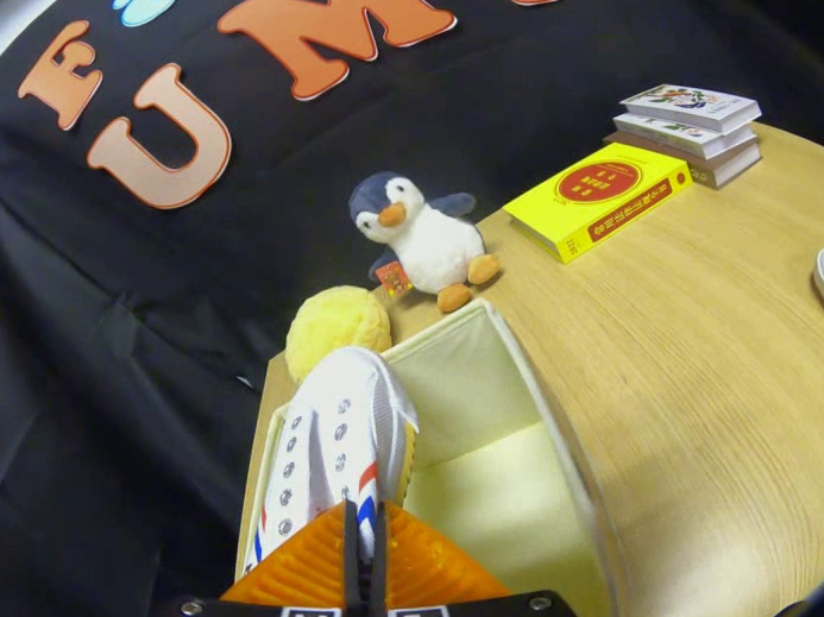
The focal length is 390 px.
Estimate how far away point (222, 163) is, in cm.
66.5
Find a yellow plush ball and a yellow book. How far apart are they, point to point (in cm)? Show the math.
Yellow plush ball: pixel (337, 328), depth ≈ 49.5 cm
Yellow book: pixel (599, 199), depth ≈ 42.2 cm
Gap in the image plane ≈ 40.5 cm
Depth gap = 49.5 − 42.2 = 7.3 cm
Distance = √(gap in the image plane² + depth gap²) = √(40.5² + 7.3²) = 41.2 cm
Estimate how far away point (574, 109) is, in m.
0.550
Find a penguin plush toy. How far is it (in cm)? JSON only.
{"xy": [422, 235], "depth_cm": 48.4}
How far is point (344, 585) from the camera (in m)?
0.087
